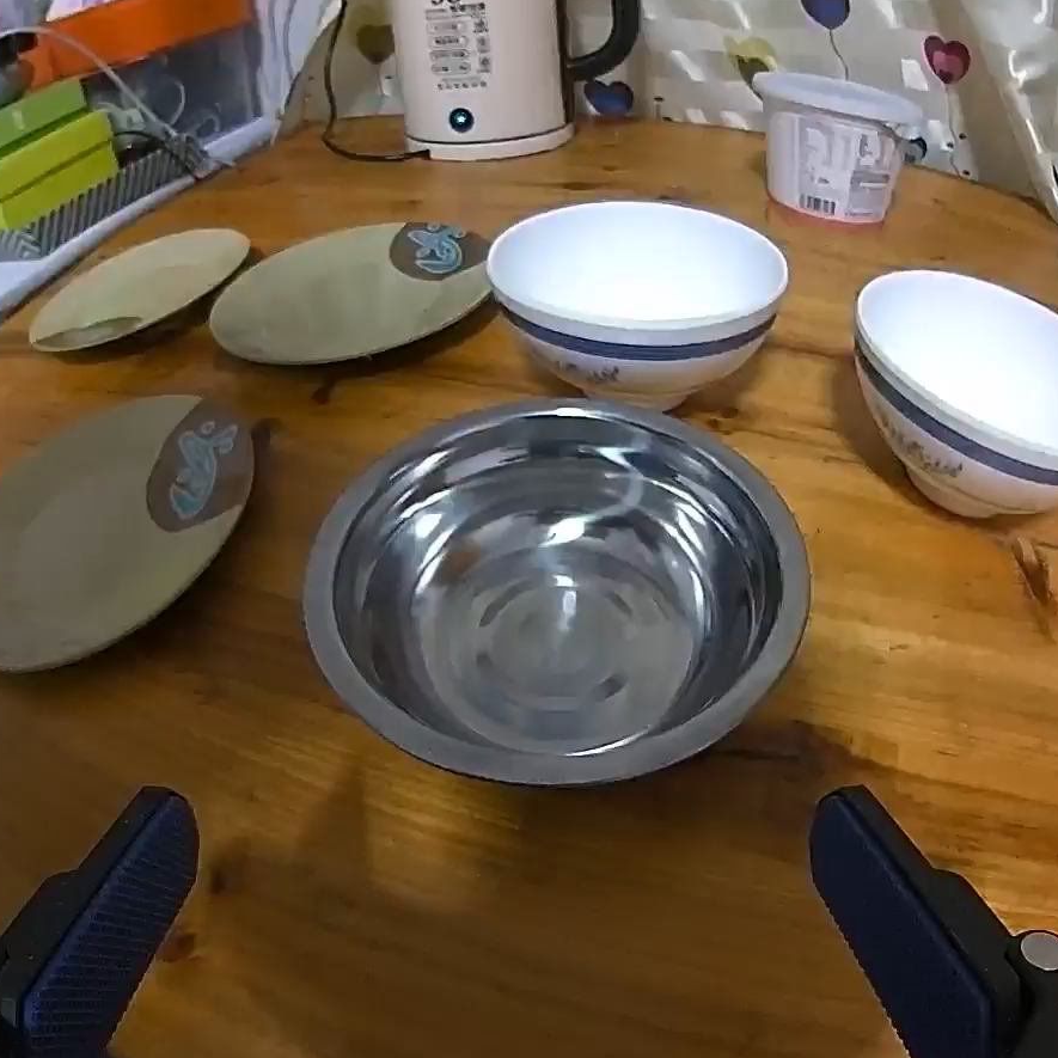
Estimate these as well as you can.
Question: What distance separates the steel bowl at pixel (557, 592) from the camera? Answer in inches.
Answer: 8.7 inches

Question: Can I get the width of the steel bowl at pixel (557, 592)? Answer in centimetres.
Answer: 12.9 centimetres

